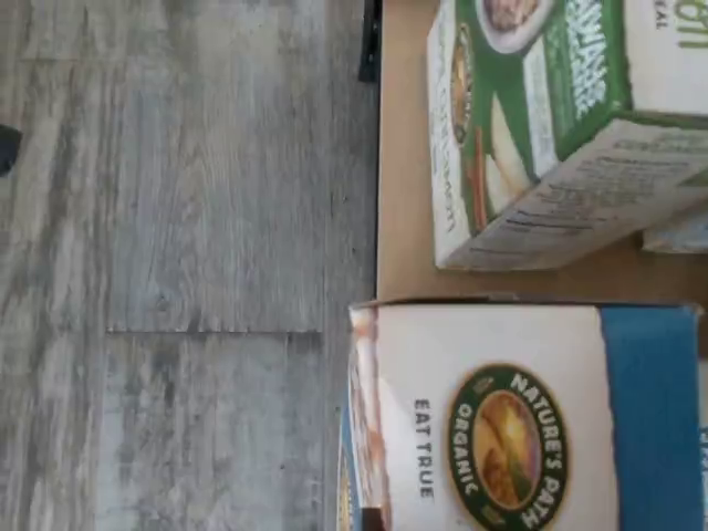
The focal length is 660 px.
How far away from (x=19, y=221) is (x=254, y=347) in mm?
167

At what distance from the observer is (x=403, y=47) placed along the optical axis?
1.211 feet

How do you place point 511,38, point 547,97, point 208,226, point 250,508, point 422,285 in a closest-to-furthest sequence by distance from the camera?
point 547,97
point 511,38
point 422,285
point 250,508
point 208,226

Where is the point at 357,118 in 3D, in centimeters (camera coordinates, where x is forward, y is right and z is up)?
(44.6, -0.4, 10.6)

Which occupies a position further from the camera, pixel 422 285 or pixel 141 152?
pixel 141 152

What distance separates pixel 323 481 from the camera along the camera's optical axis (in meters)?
0.402

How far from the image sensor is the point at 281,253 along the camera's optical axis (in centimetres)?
42.6

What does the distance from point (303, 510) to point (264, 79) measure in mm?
277

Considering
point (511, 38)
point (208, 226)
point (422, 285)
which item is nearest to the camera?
point (511, 38)

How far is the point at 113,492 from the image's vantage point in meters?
0.394

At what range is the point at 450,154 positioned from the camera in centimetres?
29.7

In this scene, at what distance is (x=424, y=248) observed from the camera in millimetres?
351

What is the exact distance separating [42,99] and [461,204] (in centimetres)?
30.6

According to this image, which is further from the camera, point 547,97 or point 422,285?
point 422,285

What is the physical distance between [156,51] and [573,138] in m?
0.354

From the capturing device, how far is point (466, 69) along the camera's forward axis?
10.52 inches

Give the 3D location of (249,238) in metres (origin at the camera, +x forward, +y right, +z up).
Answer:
(0.426, -0.073, 0.025)

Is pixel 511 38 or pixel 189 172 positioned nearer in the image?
pixel 511 38

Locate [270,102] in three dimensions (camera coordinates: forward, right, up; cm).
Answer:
(44.4, -6.2, 11.6)

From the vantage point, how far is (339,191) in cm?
43.6

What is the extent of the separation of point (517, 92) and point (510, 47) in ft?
0.054

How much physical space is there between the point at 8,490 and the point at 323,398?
19.0 cm

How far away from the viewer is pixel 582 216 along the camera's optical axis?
0.230 m
